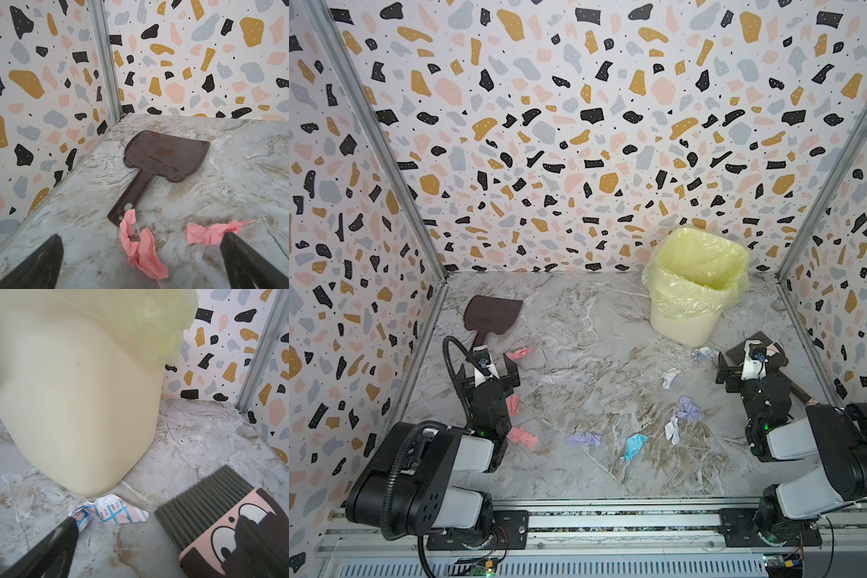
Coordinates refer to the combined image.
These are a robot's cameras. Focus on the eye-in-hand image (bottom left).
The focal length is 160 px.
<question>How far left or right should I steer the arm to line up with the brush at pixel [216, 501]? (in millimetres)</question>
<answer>Around 84 mm to the right.</answer>
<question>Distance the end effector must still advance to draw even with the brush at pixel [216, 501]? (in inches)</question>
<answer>Around 3.7 in to go.</answer>
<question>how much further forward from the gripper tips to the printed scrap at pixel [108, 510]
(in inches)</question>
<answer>Close to 3.1 in.</answer>
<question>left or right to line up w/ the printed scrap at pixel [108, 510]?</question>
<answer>Left, judging by the image.</answer>
